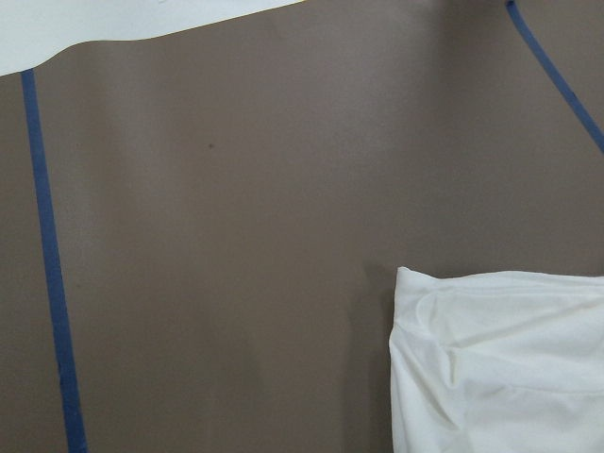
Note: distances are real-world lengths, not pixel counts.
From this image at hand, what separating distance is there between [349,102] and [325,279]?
0.14 m

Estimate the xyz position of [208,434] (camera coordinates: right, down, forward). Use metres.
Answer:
(-0.053, 0.116, 0.248)

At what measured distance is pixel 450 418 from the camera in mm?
251

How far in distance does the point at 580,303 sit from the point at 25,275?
0.36m

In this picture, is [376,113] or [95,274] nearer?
[95,274]

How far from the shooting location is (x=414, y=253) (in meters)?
0.29

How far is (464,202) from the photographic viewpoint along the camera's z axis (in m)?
0.31

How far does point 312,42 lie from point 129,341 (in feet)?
0.87

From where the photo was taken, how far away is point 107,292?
0.28 m

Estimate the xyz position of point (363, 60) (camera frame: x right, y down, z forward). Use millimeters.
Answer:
(49, -136, 354)

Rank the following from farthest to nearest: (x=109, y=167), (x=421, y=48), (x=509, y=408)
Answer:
(x=421, y=48) → (x=109, y=167) → (x=509, y=408)

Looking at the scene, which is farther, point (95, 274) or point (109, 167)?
point (109, 167)

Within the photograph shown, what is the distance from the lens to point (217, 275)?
0.934ft

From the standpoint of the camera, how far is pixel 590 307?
0.28 m

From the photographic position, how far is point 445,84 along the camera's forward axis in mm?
346

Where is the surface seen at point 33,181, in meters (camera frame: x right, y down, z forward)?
(-0.190, -0.033, 0.309)

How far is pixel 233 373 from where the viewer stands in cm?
26.1

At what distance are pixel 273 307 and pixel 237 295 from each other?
24mm

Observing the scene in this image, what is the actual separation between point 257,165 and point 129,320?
13.4 cm

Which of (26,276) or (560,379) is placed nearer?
(560,379)

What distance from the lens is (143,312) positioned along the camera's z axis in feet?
0.90

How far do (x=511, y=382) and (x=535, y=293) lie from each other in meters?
0.06

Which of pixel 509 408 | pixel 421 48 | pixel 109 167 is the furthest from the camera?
pixel 421 48
